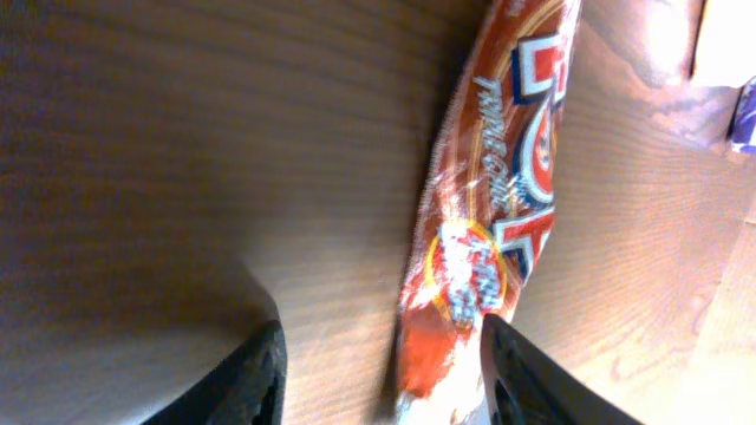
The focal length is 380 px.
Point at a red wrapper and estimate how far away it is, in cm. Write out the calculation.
Pixel: (487, 202)
Opposite edges: (421, 197), (552, 225)
Size in the image = √((552 − 421)² + (225 − 197)²) = 134 px
Actual size ≈ 4.2 cm
Depth = focal length × actual size ÷ size in the image = 380 × 4.2 ÷ 134 = 11.9 cm
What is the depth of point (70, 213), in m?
0.068
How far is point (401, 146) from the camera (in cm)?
11.2
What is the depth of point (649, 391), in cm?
44.7
